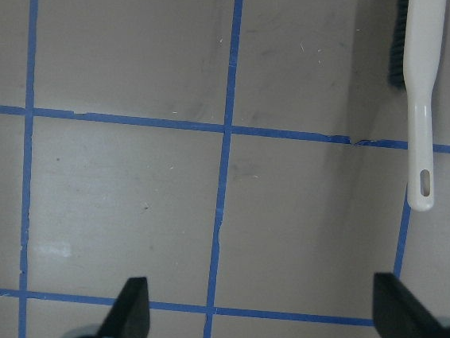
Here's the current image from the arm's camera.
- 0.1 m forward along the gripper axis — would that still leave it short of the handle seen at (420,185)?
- yes
